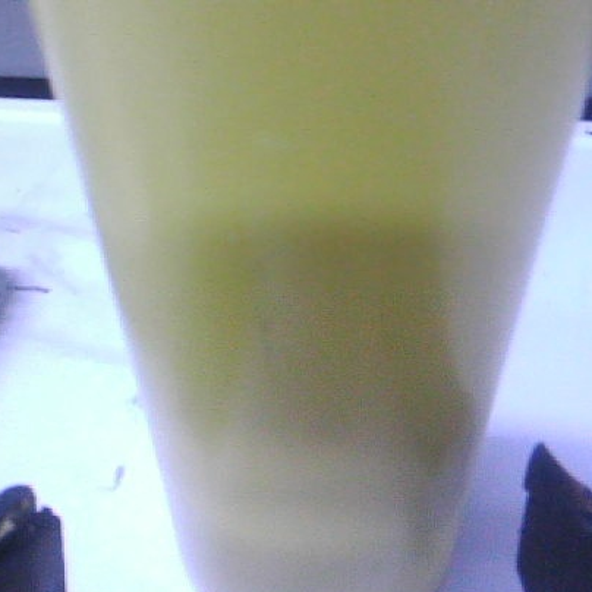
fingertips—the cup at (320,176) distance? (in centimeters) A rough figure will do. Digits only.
7
